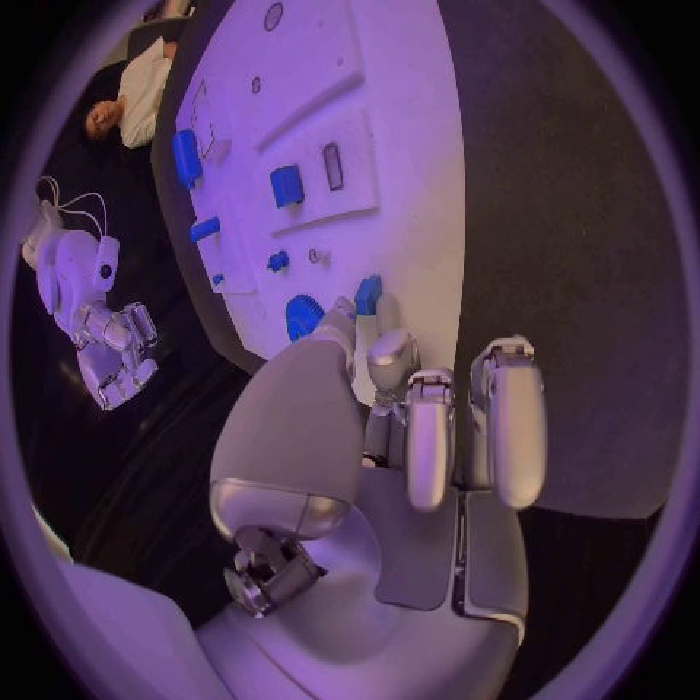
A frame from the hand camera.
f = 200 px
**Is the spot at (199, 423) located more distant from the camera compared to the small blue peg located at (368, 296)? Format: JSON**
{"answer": true}

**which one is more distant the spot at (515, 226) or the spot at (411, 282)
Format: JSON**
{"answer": "spot at (411, 282)"}

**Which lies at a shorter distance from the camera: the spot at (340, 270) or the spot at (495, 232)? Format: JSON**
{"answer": "spot at (495, 232)"}

